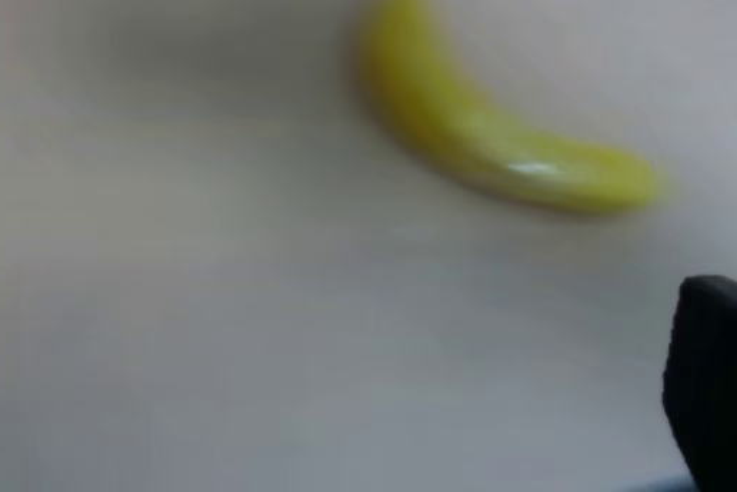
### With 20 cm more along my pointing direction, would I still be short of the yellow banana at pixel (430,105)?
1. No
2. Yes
2.

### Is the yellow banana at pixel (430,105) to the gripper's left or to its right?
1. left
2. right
2.

